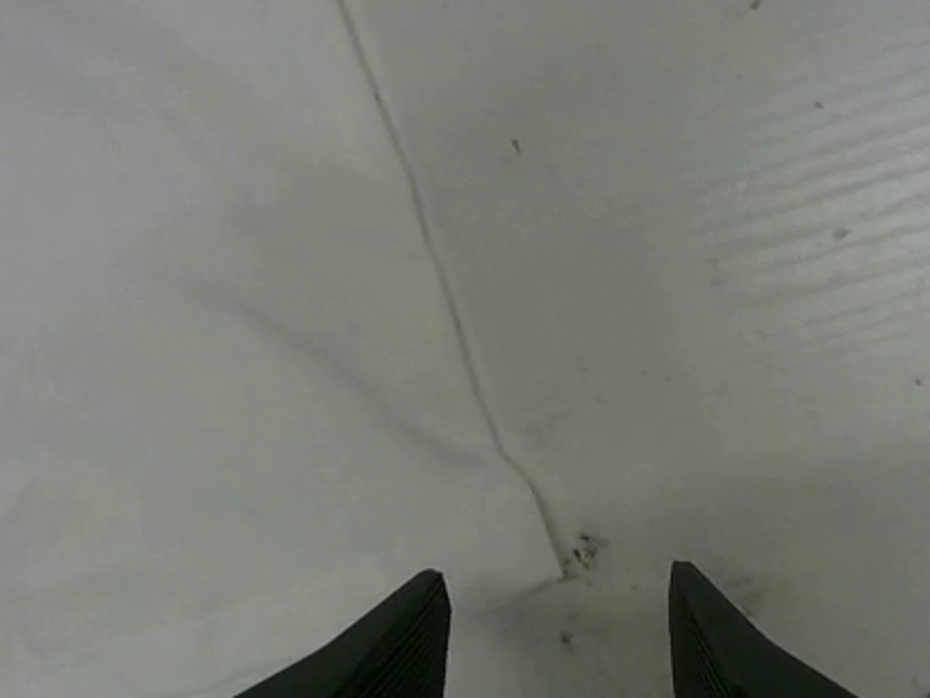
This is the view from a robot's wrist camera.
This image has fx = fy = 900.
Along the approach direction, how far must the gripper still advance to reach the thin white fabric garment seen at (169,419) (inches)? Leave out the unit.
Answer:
2.4
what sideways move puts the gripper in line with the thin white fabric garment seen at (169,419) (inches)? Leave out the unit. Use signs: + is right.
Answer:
-3.6
